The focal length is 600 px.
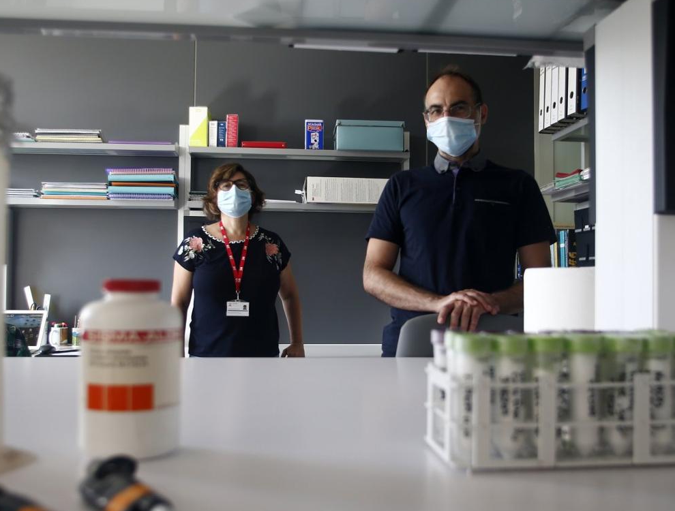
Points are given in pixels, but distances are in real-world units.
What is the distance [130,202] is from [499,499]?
3.28 m

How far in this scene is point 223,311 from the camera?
8.31ft

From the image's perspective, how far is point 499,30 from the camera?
97cm

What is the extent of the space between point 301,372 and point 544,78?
10.5 ft

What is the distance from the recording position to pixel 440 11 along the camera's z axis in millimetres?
900

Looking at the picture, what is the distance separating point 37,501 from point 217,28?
0.72 m

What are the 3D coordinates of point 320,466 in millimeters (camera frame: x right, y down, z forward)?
(-16, 190, 536)

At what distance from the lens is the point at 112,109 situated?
3.74 metres

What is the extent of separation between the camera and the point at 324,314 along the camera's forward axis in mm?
3789

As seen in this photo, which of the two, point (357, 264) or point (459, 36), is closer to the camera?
point (459, 36)

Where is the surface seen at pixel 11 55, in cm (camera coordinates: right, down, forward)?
(-200, -122, 370)

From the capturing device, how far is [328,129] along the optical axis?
12.7ft

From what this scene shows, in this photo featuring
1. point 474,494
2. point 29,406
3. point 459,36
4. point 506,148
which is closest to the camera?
point 474,494

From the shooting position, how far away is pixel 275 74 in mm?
3858

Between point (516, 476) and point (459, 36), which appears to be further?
point (459, 36)

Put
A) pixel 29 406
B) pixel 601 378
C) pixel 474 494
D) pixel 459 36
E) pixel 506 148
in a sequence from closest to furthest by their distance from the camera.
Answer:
pixel 474 494 < pixel 601 378 < pixel 29 406 < pixel 459 36 < pixel 506 148

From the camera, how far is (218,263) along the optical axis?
259cm

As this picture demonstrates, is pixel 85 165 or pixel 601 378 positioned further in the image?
pixel 85 165

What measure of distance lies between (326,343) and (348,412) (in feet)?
9.95

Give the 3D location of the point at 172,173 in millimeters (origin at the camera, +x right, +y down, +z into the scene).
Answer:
(-953, -472, 3480)

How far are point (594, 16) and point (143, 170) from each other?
2.97 m

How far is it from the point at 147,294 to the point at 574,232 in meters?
3.26

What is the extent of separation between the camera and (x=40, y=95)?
3693 mm
